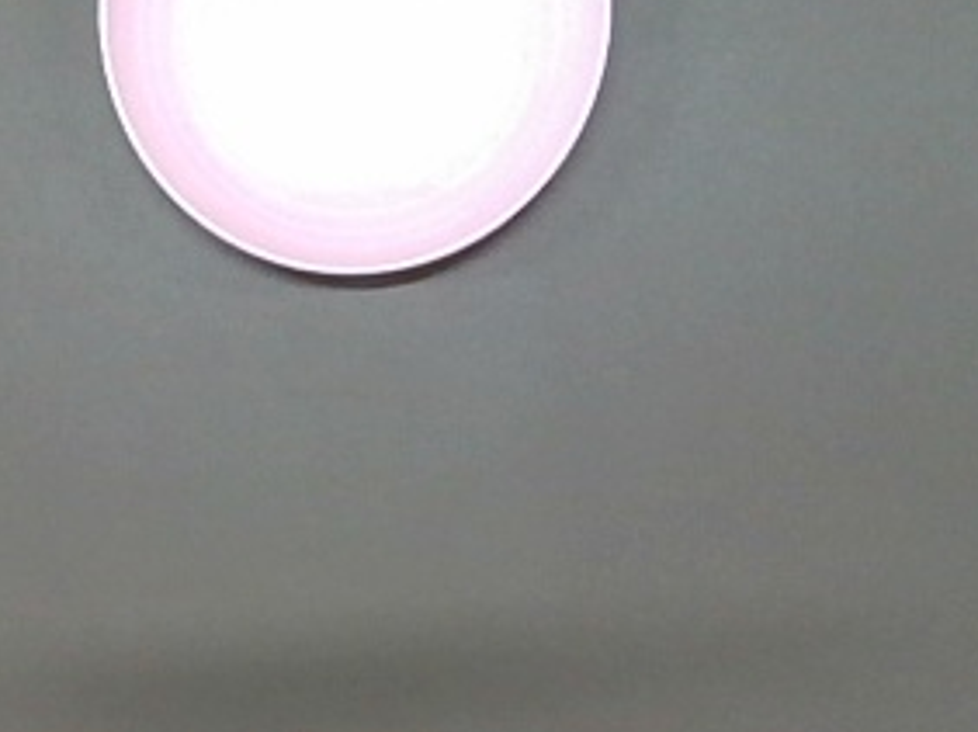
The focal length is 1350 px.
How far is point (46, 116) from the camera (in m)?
0.55
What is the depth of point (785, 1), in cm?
52.6
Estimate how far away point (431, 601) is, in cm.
56.2
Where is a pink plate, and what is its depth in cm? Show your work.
Position in the image: (355, 12)
Opposite edges: (98, 10), (612, 10)
Span in pixels = 612 − 98 = 514 px
True span ≈ 19.8 cm
Distance = focal length × true span / span in pixels = 1350 × 19.8 / 514 = 52.0 cm
